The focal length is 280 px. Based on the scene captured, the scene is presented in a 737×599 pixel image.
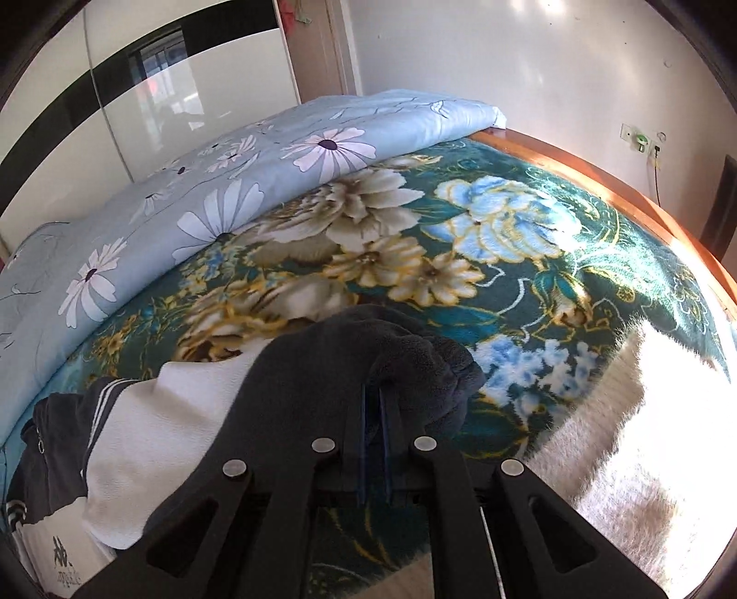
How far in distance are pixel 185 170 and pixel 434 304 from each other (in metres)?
0.87

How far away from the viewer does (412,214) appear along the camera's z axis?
1.035 feet

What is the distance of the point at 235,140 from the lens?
74.5cm

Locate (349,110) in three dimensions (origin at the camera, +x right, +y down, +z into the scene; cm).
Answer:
(-3.9, -45.2, 49.9)

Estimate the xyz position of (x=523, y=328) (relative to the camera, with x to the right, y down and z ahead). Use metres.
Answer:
(0.122, 0.009, 0.199)

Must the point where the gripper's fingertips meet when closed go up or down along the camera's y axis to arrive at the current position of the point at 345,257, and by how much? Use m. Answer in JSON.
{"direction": "up", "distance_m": 0.098}

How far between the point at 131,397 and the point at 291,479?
0.21 meters

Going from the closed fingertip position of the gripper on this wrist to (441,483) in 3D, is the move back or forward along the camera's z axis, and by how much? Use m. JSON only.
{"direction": "back", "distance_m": 0.072}

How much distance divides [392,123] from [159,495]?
552 mm

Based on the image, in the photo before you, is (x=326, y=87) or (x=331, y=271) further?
(x=326, y=87)

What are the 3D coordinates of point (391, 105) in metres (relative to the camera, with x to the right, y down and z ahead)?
(0.048, -0.431, 0.456)

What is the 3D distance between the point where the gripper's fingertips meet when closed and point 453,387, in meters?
0.04

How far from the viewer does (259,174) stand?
1.134ft

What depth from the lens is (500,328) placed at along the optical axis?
0.668ft

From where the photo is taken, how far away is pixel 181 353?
237mm

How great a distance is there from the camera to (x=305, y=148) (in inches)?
14.55

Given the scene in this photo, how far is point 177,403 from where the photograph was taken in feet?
0.55

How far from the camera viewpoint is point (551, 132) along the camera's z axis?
1110 millimetres

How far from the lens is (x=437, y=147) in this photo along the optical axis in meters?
0.46

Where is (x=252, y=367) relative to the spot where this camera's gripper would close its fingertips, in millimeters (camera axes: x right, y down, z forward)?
(-77, -3, 43)

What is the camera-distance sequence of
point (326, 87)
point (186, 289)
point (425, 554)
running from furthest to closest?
1. point (326, 87)
2. point (186, 289)
3. point (425, 554)

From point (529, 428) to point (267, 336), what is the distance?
0.708 feet

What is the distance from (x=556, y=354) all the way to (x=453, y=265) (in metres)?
0.12

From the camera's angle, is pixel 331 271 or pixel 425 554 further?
pixel 331 271

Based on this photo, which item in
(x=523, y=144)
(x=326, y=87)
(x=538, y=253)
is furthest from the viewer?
(x=326, y=87)

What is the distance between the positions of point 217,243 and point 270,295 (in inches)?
6.87

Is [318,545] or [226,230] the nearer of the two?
[318,545]
